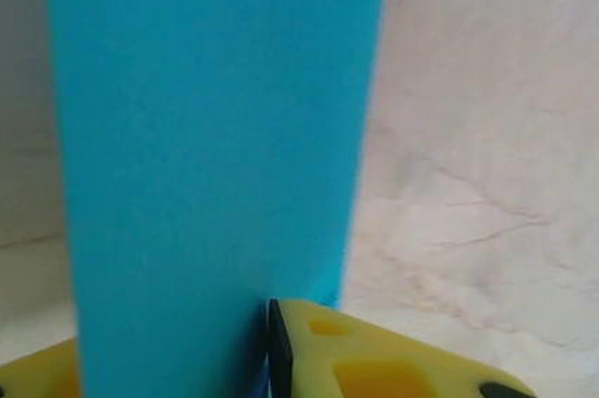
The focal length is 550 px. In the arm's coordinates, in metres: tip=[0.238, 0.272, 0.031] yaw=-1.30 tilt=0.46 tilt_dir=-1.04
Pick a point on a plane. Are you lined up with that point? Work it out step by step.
Plane: at (218, 63)
Spot straight below the gripper: (238, 326)
Gap right in the picture ≈ 0.005 m, after correcting for the viewing angle (in raw pixels, the point is left of the landing spot)
Gap up in the picture ≈ 0.041 m
Picture right, in the arm's axes = (cos(yaw), sin(yaw)) = (cos(-1.30), sin(-1.30)) = (0.267, -0.964)
Picture up, in the arm's axes = (-sin(yaw), cos(yaw)) = (0.964, 0.267)
Move = gap right × picture right + gap up × picture up = 0.005 × (0.267, -0.964) + 0.041 × (0.964, 0.267) = (0.041, 0.006) m
Goal = tip + move = (0.238, 0.272) + (0.041, 0.006) = (0.279, 0.278) m
Length of the move = √(0.041² + 0.006²) = 0.041 m
Lined up (within 0.02 m)? 0.041 ≥ 0.02, so no
